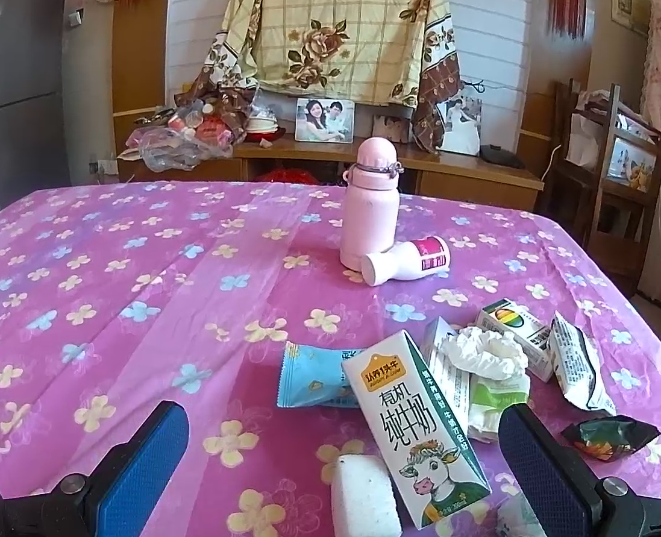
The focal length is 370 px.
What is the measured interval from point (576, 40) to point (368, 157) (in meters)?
1.803

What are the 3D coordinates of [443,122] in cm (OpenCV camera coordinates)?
(48.5, -65.1, 149.6)

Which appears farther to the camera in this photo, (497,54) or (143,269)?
(497,54)

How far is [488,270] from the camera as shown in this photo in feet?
1.682

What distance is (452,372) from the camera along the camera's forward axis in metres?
0.281

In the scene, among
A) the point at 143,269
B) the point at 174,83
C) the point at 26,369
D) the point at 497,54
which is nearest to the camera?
the point at 26,369

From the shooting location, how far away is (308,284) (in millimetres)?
446

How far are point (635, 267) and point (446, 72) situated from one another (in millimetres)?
1181

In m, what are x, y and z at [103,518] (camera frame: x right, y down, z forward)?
(-0.049, 0.050, 0.053)

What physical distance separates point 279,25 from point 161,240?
4.266 ft

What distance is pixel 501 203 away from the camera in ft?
4.738

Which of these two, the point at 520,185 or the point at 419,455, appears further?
the point at 520,185

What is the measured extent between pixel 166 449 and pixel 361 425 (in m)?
0.201

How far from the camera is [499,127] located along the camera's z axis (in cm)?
159.0

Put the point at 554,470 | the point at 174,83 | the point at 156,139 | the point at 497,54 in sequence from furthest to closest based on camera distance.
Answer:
the point at 174,83 → the point at 497,54 → the point at 156,139 → the point at 554,470

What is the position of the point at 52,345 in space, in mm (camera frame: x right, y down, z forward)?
(-305, 74, 315)

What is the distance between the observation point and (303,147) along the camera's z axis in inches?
57.81

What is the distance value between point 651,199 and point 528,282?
1.354 m

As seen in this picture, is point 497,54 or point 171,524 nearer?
point 171,524

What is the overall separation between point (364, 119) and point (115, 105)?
132.2 centimetres

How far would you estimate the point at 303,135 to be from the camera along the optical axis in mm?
1546

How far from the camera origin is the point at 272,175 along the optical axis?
1.530 metres

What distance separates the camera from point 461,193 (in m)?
1.442
